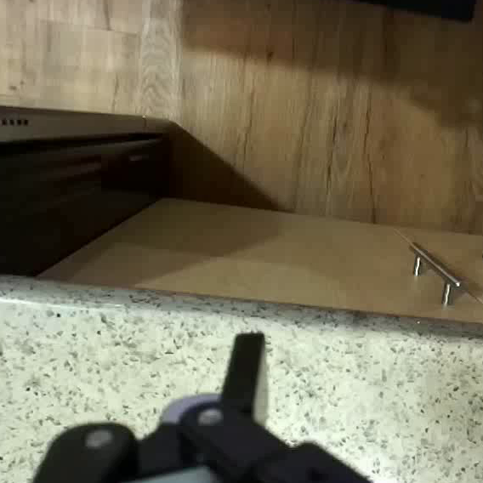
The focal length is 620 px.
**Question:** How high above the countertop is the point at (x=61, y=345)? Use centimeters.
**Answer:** 0.0cm

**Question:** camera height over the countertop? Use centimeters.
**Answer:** 36.4cm

